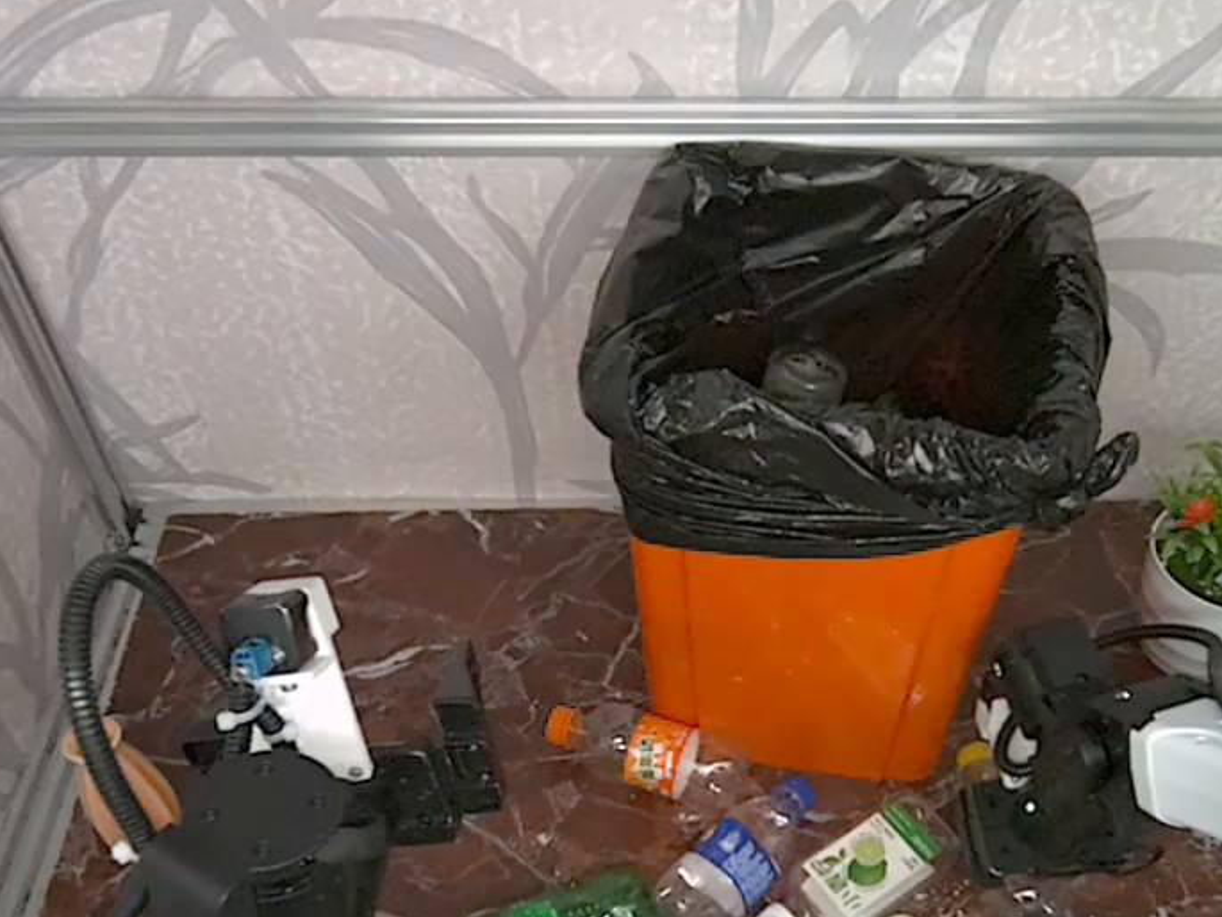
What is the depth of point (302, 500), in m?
1.266
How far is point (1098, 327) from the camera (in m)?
0.815
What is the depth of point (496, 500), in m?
1.256
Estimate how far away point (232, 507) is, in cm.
124.9
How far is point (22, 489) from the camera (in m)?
1.123
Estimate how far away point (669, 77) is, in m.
0.956
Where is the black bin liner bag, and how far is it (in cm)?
(817, 354), 103.8 cm
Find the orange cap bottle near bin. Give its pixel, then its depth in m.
(668, 759), 0.992 m
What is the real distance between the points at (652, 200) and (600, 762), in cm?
41.7
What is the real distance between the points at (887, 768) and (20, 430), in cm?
78.2
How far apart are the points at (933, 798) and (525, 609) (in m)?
0.389
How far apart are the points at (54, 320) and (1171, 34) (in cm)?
90.0
